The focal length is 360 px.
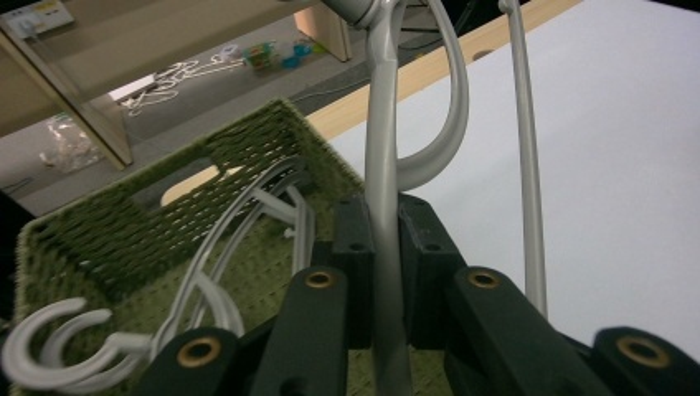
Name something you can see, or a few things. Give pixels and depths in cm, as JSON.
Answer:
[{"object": "bar", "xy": [380, 216], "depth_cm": 10.3}]

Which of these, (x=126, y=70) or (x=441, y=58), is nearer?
(x=441, y=58)

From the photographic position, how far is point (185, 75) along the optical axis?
2063 mm

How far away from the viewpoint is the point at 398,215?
10.6 cm

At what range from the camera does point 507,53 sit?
0.560 m

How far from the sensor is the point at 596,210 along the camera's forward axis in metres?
0.360

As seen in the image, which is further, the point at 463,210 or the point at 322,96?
the point at 322,96

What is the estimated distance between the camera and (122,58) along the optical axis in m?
1.365

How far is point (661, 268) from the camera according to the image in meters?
0.314

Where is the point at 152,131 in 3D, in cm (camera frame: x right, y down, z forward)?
(-96.7, -33.0, 174.6)

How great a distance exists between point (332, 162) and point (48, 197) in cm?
181.3

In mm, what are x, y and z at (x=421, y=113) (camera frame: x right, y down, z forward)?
(100, -119, 500)

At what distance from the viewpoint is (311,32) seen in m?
2.048

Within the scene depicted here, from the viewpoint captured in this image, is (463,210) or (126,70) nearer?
(463,210)

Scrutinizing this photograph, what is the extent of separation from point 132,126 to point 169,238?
1.744 m

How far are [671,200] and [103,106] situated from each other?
2.017 metres

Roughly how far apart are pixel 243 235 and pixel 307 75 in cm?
164.1

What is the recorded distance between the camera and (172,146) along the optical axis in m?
1.642
